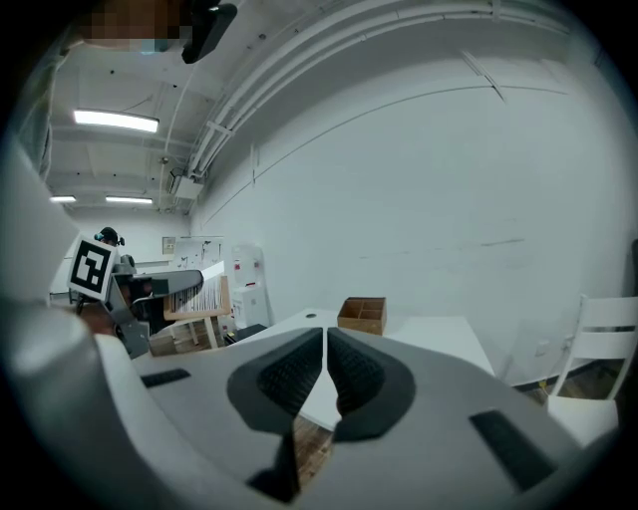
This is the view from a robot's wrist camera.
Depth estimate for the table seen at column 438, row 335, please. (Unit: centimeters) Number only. 45.2
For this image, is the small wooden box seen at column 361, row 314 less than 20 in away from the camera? no
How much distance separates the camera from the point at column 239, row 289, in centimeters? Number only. 145.8
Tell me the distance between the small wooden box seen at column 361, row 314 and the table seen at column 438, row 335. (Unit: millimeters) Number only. 321
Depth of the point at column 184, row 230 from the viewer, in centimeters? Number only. 414.0
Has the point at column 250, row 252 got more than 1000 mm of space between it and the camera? yes
